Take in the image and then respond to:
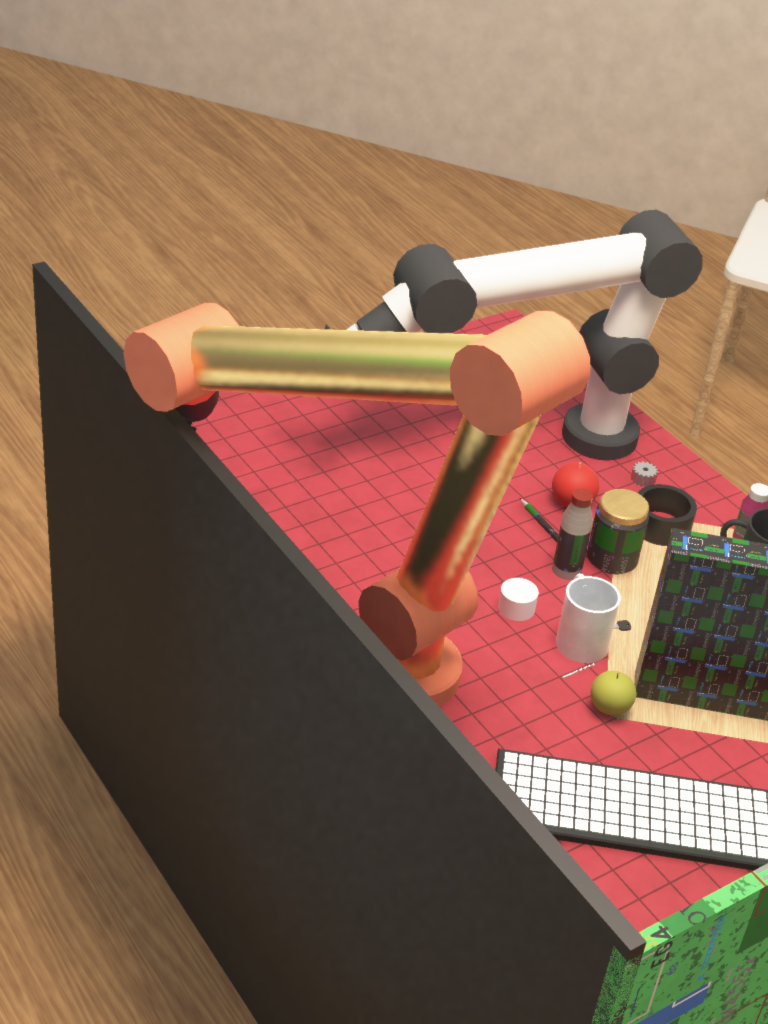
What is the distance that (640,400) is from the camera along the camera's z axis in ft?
12.87

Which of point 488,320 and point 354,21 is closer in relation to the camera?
point 488,320

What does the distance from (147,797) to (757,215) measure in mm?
2084

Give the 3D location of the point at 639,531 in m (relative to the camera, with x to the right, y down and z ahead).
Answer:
(0.377, 0.029, 2.331)

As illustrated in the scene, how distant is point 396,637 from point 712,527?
682mm

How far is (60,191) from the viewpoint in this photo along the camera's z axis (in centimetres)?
451.1

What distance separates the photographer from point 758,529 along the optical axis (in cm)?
242.8

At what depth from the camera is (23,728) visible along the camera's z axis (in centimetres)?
289.5

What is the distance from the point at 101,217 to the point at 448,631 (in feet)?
8.79

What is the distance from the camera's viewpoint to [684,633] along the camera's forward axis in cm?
209.3

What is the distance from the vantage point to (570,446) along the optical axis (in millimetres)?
2623

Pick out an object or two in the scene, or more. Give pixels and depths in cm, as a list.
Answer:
- cylinder [518,599]: 226.1 cm

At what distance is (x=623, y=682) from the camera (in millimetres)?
2119

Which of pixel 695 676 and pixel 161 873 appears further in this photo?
pixel 161 873

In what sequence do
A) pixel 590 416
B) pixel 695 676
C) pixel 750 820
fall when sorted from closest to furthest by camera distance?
pixel 750 820, pixel 695 676, pixel 590 416

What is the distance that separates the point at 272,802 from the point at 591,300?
246.8 cm

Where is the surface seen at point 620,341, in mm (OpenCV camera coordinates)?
(373, -269, 2489)

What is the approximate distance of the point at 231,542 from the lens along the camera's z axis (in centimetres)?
199.6
